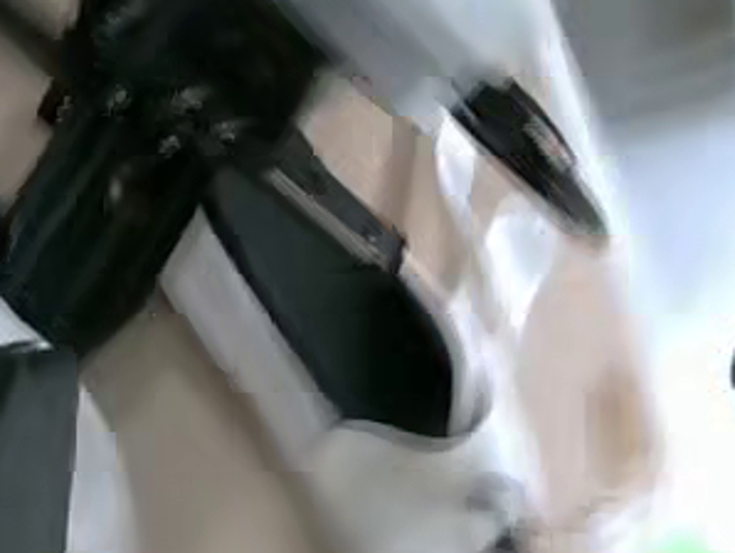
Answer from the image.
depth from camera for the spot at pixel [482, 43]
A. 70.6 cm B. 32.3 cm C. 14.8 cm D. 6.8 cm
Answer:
C.
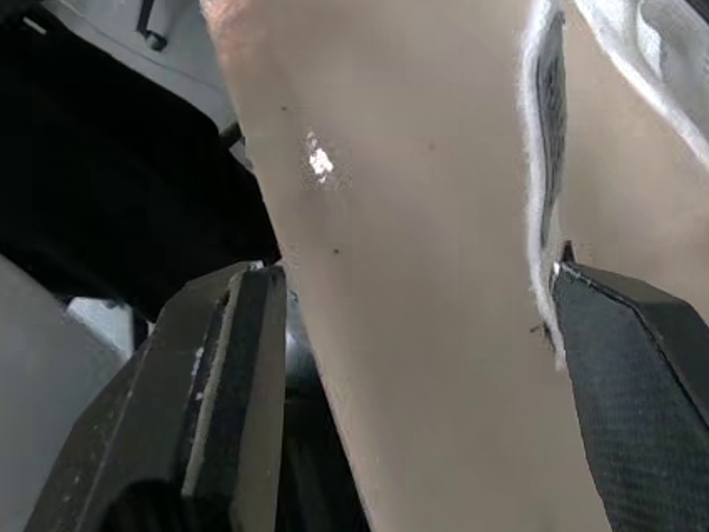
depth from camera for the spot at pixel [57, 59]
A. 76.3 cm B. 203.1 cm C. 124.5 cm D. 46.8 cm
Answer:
A.
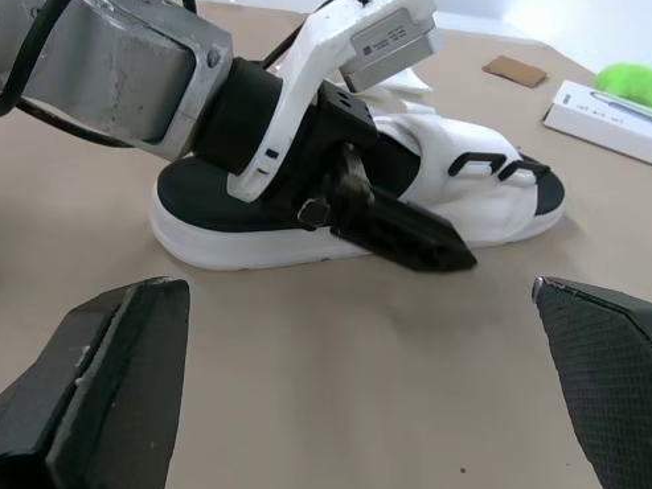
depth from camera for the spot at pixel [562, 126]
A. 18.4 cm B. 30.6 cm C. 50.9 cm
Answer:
C.
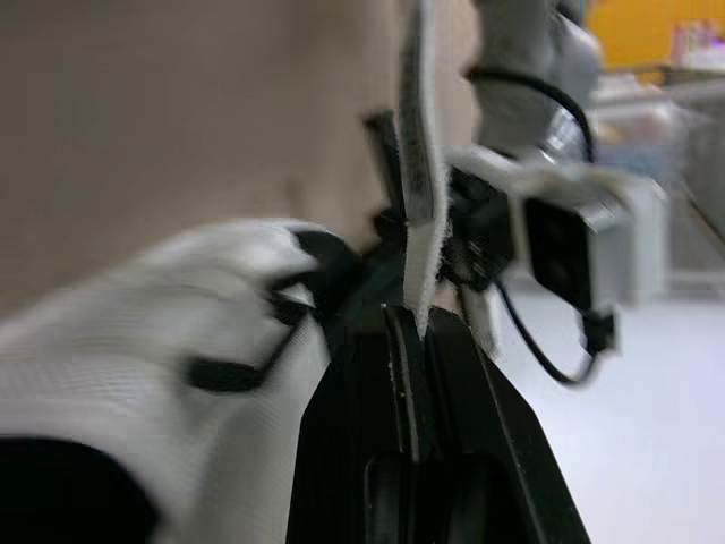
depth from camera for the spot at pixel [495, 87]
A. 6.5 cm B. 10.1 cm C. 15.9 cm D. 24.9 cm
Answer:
D.
